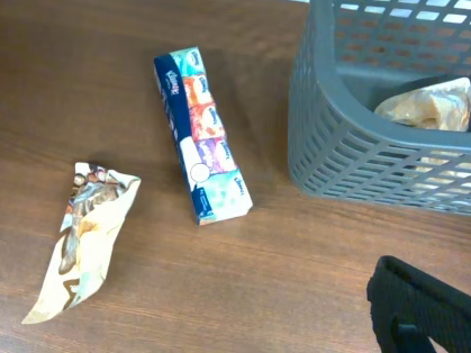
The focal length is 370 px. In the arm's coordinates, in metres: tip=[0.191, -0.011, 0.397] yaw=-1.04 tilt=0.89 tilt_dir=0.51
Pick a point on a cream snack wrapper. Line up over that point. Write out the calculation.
Cream snack wrapper: pixel (105, 189)
Spot straight below the gripper: (180, 312)
Error right in the image ≈ -0.100 m
Error up in the image ≈ 0.147 m
Image right, in the arm's axes = (cos(yaw), sin(yaw)) = (cos(-1.04), sin(-1.04)) = (0.506, -0.862)
Image up, in the arm's axes = (-sin(yaw), cos(yaw)) = (0.862, 0.506)
Move = error right · image right + error up · image up = -0.100 · (0.506, -0.862) + 0.147 · (0.862, 0.506) = (0.076, 0.161) m
Goal = tip + move = (0.191, -0.011) + (0.076, 0.161) = (0.267, 0.150) m
Distance to move = √(0.076² + 0.161²) = 0.178 m
Already lined up (within 0.02 m)? 0.178 ≥ 0.02, so no
